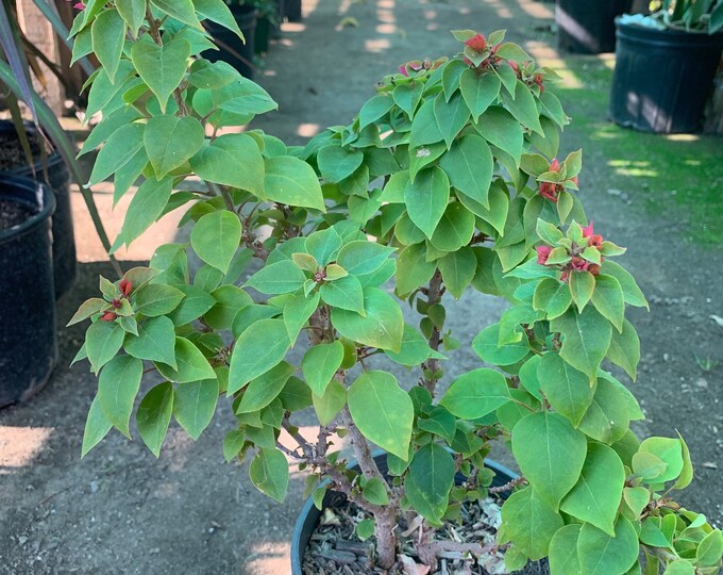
In camera coordinates, the cluster of red bracts at x=575, y=258 has a depth of 932 mm.
The physical width of the green leaf at x=549, y=454 comes out to 60 mm.
At its longest, the cluster of red bracts at x=575, y=258 measures roughly 53 mm.
The estimated depth of the black plastic pot at x=338, y=499 from the camera is 1373 mm.
